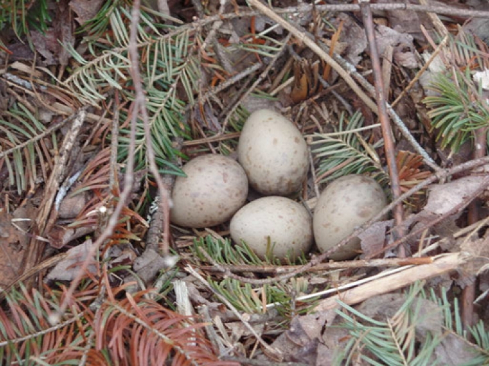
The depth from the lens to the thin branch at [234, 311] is 11.7 inches.
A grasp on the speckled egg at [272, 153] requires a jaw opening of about 1.2 inches.
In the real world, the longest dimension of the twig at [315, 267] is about 3.6 inches.
